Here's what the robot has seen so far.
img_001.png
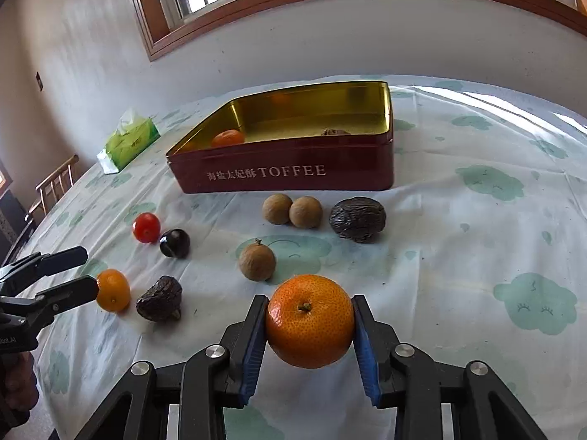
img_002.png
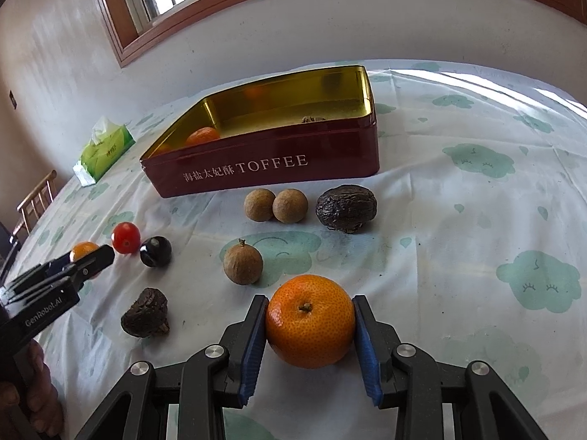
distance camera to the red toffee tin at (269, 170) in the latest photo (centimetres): 20.5
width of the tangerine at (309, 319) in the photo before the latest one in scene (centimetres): 3.6
